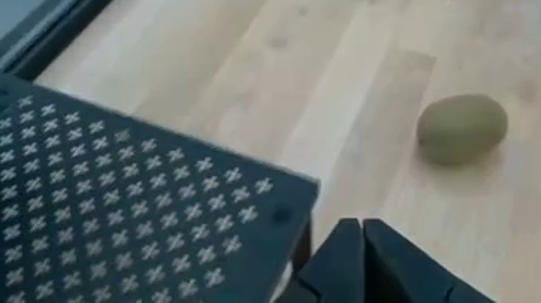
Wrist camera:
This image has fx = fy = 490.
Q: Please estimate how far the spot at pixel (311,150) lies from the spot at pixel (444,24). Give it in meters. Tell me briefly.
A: Estimated: 0.204 metres.
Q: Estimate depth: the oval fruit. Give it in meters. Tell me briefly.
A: About 0.353 metres from the camera.
